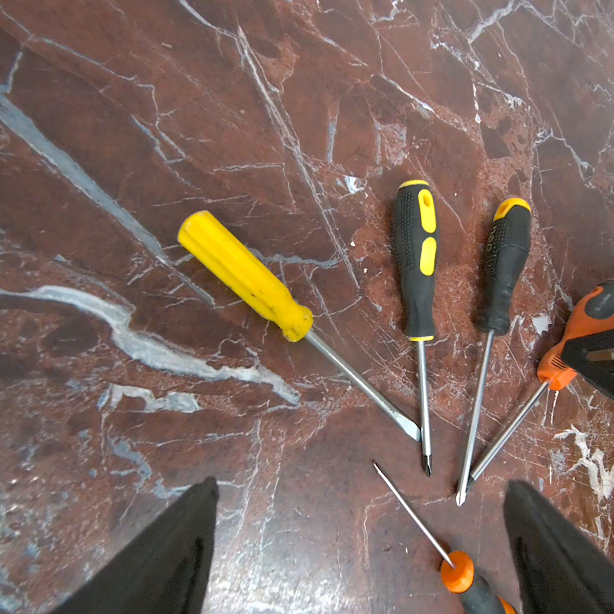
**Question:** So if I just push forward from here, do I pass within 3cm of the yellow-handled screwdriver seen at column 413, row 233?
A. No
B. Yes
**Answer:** A

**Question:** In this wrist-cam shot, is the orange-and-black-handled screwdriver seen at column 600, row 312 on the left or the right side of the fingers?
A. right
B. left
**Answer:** A

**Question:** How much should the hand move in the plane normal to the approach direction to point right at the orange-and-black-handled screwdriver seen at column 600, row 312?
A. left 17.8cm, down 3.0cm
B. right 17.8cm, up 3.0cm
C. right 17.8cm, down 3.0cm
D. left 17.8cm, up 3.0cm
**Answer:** C

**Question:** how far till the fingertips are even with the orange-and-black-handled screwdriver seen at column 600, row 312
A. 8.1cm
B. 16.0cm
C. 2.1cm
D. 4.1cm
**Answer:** B

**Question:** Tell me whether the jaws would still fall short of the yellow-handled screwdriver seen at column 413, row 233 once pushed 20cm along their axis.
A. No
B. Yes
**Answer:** A

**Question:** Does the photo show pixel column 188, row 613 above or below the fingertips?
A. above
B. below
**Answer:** B

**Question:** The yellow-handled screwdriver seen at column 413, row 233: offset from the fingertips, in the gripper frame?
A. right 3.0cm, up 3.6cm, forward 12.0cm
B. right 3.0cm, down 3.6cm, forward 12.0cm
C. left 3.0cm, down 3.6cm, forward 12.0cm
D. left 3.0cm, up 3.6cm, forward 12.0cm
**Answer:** A

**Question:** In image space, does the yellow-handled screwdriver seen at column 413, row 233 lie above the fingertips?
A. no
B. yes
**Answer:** B

